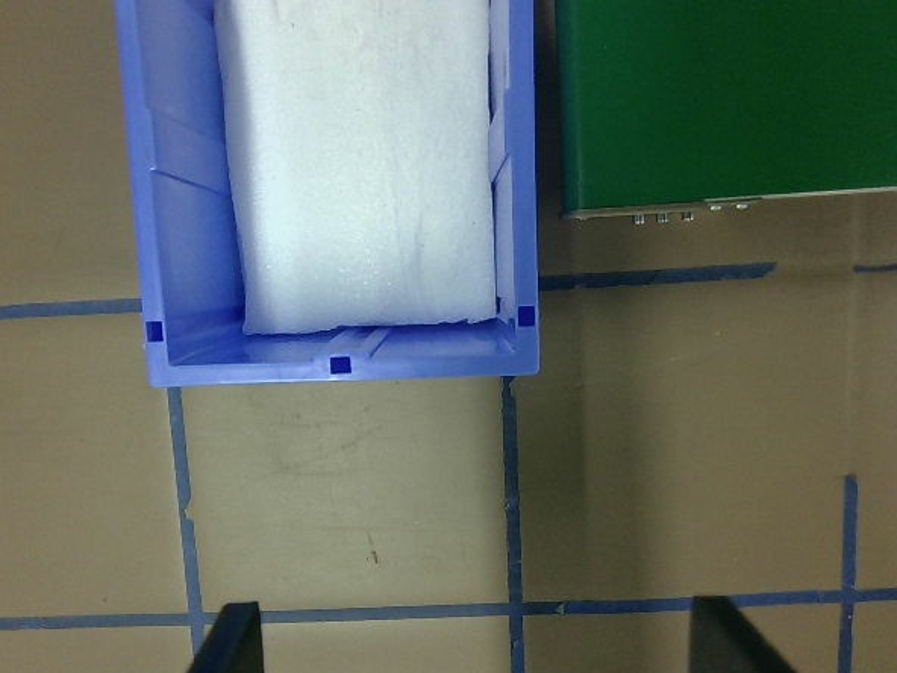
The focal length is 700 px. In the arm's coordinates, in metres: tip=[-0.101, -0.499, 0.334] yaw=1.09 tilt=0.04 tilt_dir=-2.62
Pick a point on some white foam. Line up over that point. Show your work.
White foam: at (356, 109)
Where the gripper would land: (453, 402)
Offset right in the picture: about -0.058 m
Offset up in the picture: about 0.193 m
Picture right, in the arm's axes = (cos(yaw), sin(yaw)) = (cos(1.09), sin(1.09)) = (0.462, 0.887)
Picture up, in the arm's axes = (-sin(yaw), cos(yaw)) = (-0.887, 0.462)
Move = offset right * picture right + offset up * picture up = -0.058 * (0.462, 0.887) + 0.193 * (-0.887, 0.462) = (-0.198, 0.038) m
Goal = tip + move = (-0.101, -0.499) + (-0.198, 0.038) = (-0.299, -0.461) m
Length of the move = sqrt((-0.198)^2 + 0.038^2) = 0.202 m
Lined up to begin with (within 0.02 m)? 0.202 >= 0.02, so no
